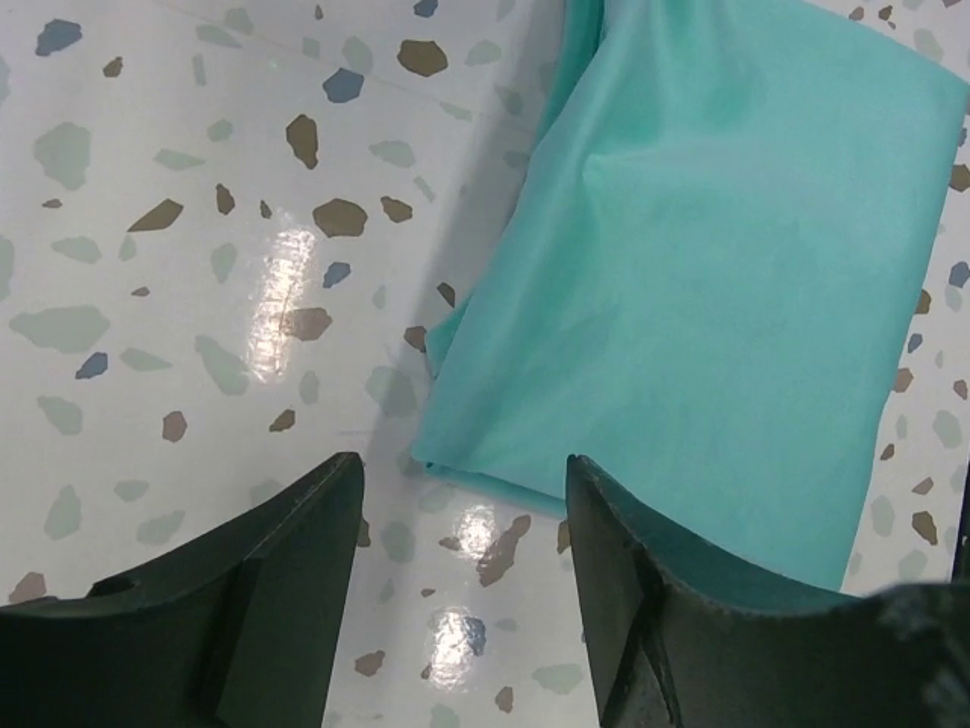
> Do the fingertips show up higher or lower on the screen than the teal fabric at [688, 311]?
lower
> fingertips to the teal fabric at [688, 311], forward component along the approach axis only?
~0.078 meters
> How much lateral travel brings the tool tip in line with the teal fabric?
0.080 meters to the right
